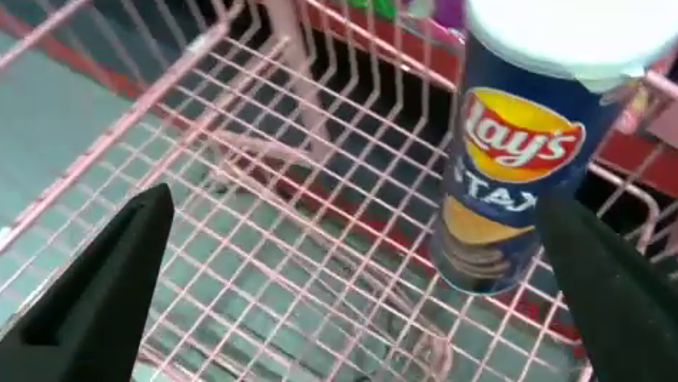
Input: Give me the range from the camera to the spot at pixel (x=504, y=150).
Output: 193 mm
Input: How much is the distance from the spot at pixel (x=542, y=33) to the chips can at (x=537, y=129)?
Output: 35 mm
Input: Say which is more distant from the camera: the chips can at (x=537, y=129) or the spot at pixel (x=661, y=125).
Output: The spot at pixel (x=661, y=125)
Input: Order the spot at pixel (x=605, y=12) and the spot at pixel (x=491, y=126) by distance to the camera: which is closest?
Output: The spot at pixel (x=605, y=12)
